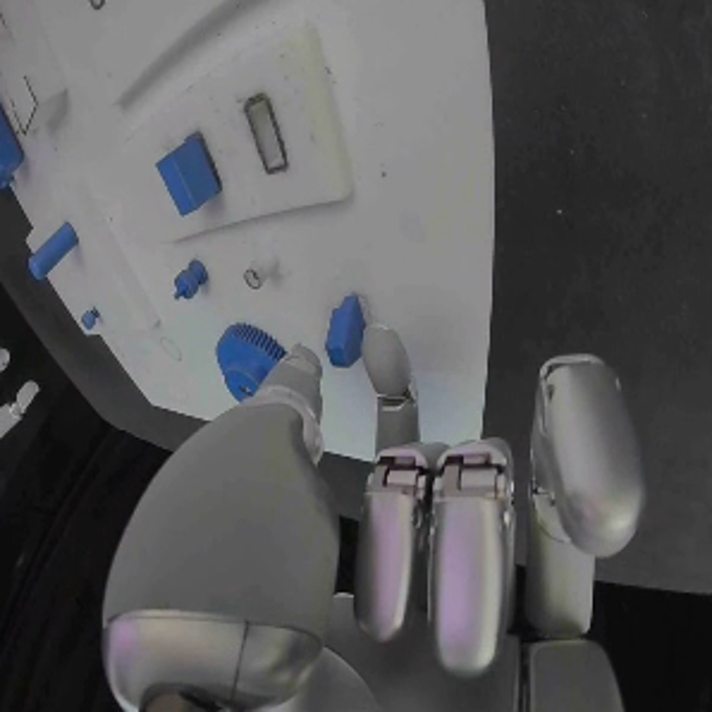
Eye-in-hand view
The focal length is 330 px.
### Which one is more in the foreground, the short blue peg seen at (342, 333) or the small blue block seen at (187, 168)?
small blue block

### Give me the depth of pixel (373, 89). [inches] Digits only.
3.8

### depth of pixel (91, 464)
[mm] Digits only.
804

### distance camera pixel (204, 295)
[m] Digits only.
0.192

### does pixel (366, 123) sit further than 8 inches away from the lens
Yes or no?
no

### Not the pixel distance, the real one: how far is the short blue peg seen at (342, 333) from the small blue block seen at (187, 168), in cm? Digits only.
8.7

